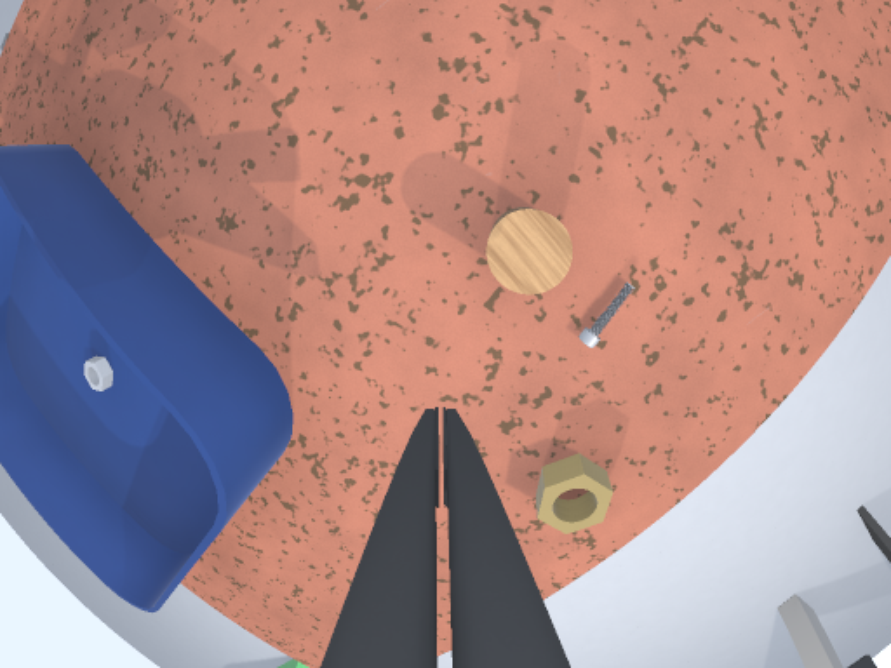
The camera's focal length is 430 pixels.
**What's the forward offset of the nut at pixel <578, 507> from the fingertips along the tool axis?
Options: 95 mm | 45 mm | 425 mm | 201 mm**
45 mm

**gap between jaw tips and the bolt at pixel <604, 319>?
Options: 39 mm | 85 mm | 185 mm**
85 mm

**distance from camera to the bin at pixel <122, 435>?
Options: 462 mm | 228 mm | 938 mm**
228 mm

**Report the depth value at the nut at pixel <103, 371>.
Options: 204 mm | 103 mm**
204 mm

**How far must you still advance to be level with the cylinder at pixel <529, 251> in millimeters?**
28 mm

**Determine the axial distance between the fingertips and the surface at <275, 498>.
Options: 20 mm | 39 mm | 11 mm | 75 mm**
75 mm

**How much should the claw move across and up or down to aim at the surface at <275, 498>?
Options: left: 96 mm and down: 104 mm | right: 96 mm and down: 104 mm | right: 96 mm and up: 104 mm | left: 96 mm and up: 104 mm**
left: 96 mm and down: 104 mm

